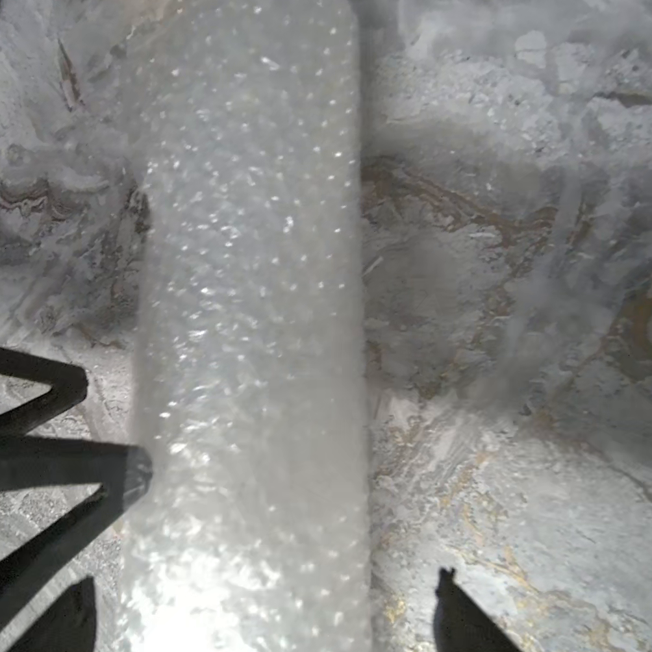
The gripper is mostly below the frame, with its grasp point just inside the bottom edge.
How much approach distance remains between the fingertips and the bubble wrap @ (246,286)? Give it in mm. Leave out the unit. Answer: 89
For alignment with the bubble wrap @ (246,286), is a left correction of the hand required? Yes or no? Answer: yes
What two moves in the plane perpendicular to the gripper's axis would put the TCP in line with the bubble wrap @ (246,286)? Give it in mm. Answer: left: 11 and up: 42
